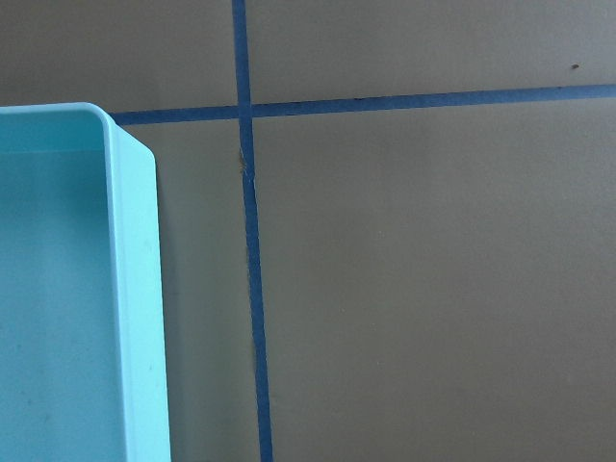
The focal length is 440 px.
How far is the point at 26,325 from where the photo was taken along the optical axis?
1.128ft

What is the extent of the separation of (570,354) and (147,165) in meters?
0.36

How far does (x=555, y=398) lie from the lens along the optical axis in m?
0.36

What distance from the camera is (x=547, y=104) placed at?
0.35 meters

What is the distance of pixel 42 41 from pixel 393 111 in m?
0.28

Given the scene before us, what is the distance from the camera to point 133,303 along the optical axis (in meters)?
0.28

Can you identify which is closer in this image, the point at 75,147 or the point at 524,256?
the point at 75,147

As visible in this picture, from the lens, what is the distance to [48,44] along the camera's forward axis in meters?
0.34

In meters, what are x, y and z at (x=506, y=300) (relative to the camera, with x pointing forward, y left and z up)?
(0.356, -0.158, -0.057)

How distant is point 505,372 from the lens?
359 millimetres

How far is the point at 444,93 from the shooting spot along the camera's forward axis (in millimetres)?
349

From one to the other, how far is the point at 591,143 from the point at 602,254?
0.09 metres

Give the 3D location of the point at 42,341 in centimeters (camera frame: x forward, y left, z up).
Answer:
(34.4, 20.7, -8.7)

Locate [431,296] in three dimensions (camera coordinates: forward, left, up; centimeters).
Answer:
(35.5, -9.8, -5.4)

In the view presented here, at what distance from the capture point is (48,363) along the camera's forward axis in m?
0.34

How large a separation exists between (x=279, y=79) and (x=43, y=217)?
21.1 centimetres

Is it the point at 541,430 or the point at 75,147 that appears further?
the point at 541,430

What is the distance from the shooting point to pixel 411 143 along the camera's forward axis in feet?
1.15

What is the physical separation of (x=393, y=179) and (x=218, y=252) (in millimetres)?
149

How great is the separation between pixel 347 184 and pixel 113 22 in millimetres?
221
